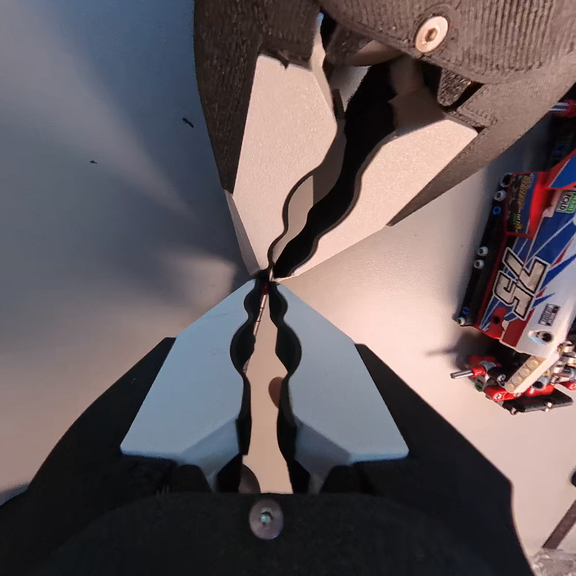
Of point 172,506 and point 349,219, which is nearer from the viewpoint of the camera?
point 172,506

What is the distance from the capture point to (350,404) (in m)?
0.073

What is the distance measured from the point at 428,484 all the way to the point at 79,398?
0.616ft

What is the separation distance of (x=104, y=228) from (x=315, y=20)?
123 mm

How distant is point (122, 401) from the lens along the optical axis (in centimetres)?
6.9

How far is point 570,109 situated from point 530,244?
0.064 metres

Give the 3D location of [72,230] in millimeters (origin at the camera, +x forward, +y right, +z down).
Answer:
(138, -104, -27)

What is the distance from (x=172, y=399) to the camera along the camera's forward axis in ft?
0.233

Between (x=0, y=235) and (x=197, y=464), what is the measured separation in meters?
0.147

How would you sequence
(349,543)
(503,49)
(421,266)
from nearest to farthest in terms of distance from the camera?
(349,543) → (503,49) → (421,266)

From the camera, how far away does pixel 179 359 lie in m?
0.084

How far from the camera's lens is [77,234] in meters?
0.139

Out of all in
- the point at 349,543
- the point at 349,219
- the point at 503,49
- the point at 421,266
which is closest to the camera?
the point at 349,543

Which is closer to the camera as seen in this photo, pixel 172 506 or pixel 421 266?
pixel 172 506

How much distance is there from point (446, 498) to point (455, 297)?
17.6cm

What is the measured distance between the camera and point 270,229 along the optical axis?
11.7 cm

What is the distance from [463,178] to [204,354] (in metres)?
0.100

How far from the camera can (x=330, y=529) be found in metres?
0.046

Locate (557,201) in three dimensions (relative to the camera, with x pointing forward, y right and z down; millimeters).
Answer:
(165, 135, -42)

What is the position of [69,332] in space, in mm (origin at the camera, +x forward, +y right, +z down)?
(151, -119, 24)

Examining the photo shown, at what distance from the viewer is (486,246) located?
0.194 metres

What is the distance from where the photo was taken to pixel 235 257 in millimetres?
162

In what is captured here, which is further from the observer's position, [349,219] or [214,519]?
[349,219]
